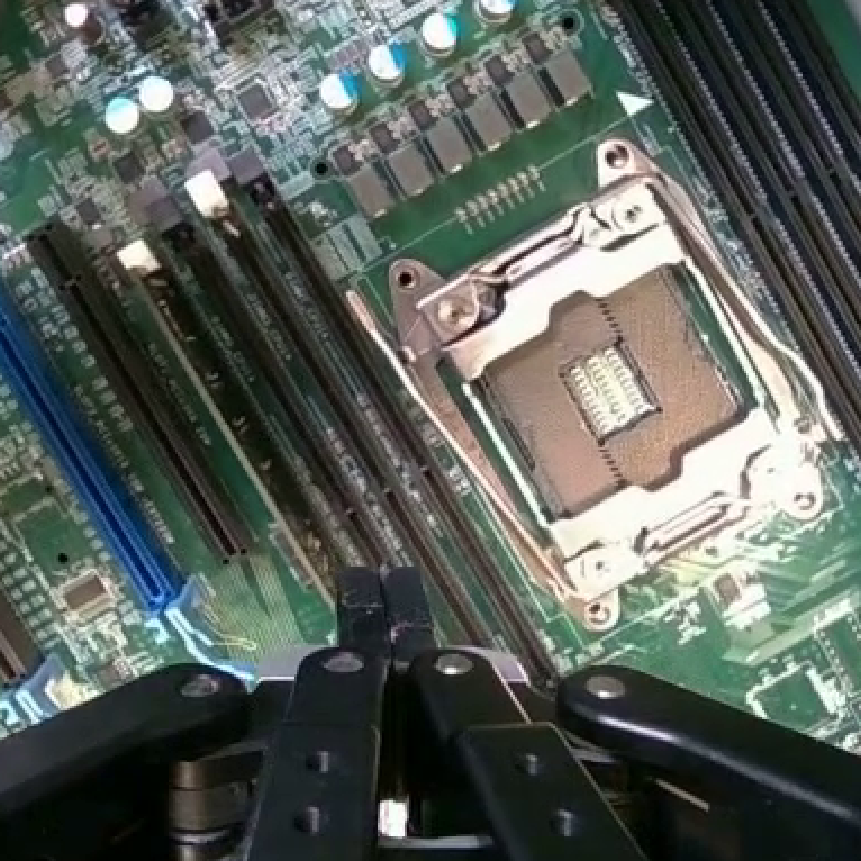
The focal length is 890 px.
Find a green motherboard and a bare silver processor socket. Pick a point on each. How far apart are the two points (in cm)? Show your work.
Green motherboard: at (336, 131), depth ≈ 20.7 cm
Bare silver processor socket: at (605, 403), depth ≈ 20.9 cm
Offset in the image plane ≈ 9.0 cm
Depth offset = 20.9 − 20.7 = 0.2 cm
Total distance = √(offset in the image plane² + depth offset²) = √(9.0² + 0.2²) = 9.0 cm
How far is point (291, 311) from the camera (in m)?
0.205
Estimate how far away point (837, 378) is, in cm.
20.6
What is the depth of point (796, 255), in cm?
20.7
